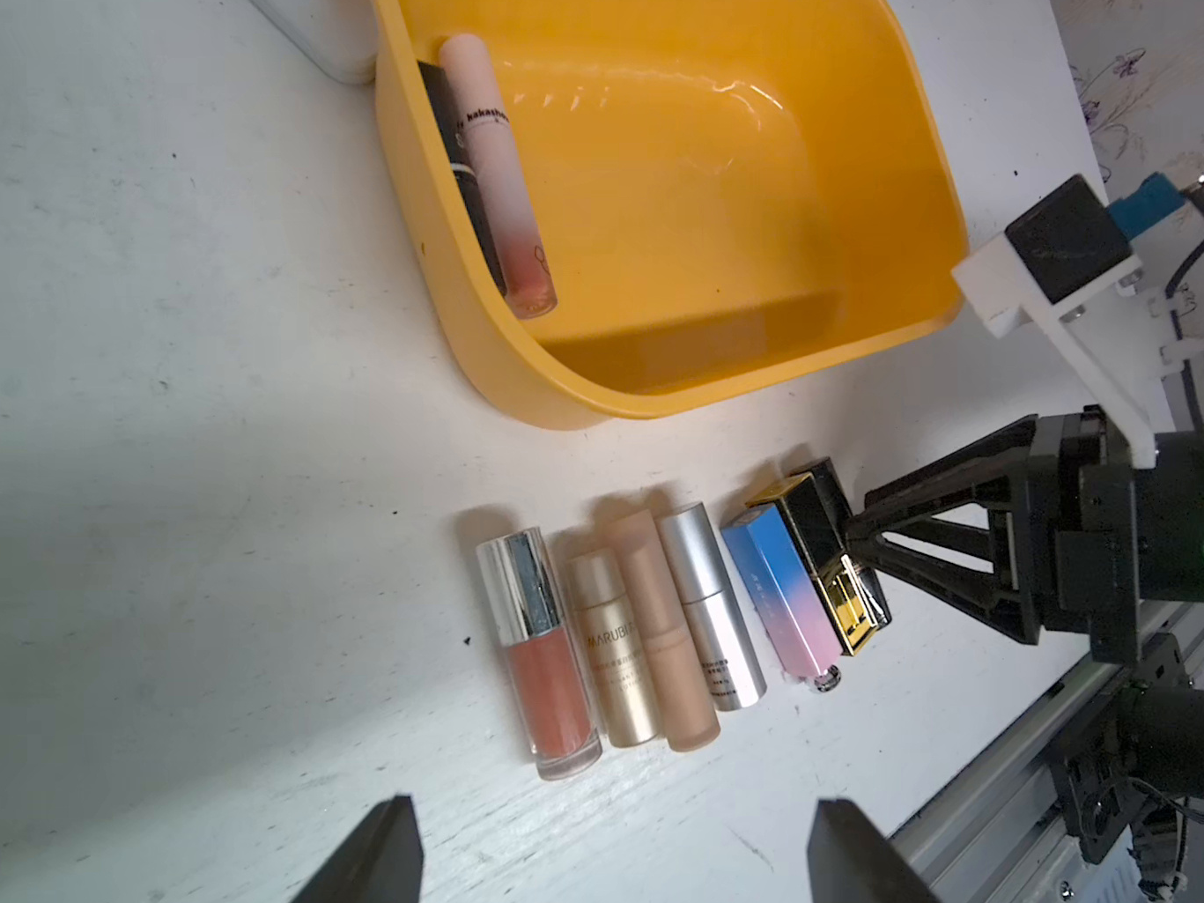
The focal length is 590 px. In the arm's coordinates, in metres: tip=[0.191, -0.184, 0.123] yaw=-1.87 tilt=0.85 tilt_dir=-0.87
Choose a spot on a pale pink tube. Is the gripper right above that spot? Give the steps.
Pale pink tube: pixel (485, 129)
Going straight down, the gripper lands at: (453, 733)
Error right in the image: about -0.006 m (measured in the arm's xy plane; from this camera angle, the point appears right of the landing spot)
Error up in the image: about 0.190 m
Image right, in the arm's axes = (cos(yaw), sin(yaw)) = (cos(-1.87), sin(-1.87)) = (-0.295, -0.956)
Image up, in the arm's axes = (-sin(yaw), cos(yaw)) = (0.956, -0.295)
Move = error right * image right + error up * image up = -0.006 * (-0.295, -0.956) + 0.190 * (0.956, -0.295) = (0.183, -0.050) m
Target = tip + move = (0.191, -0.184) + (0.183, -0.050) = (0.374, -0.234) m
Length of the move = sqrt(0.183^2 + (-0.050)^2) = 0.190 m
Lined up (within 0.02 m)? 0.190 >= 0.02, so no
